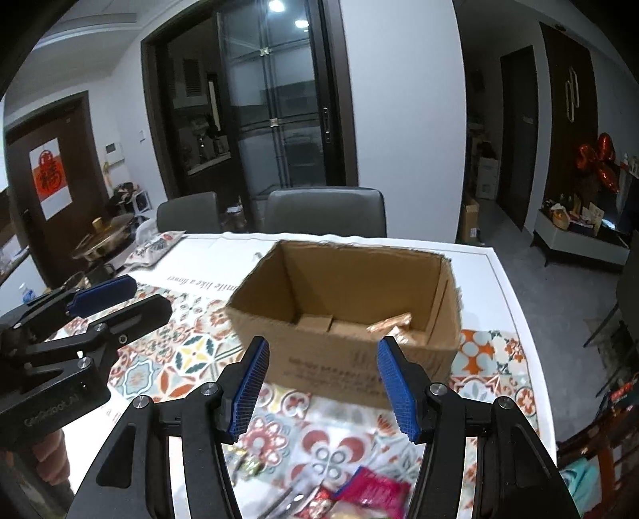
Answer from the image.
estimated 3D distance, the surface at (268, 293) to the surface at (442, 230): 1309 mm
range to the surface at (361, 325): 392 mm
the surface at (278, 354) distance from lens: 257 mm
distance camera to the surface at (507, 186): 2329 mm
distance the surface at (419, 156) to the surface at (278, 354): 1254 mm
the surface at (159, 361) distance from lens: 367 mm
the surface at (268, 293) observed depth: 333 mm
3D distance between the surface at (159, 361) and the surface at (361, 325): 378 mm
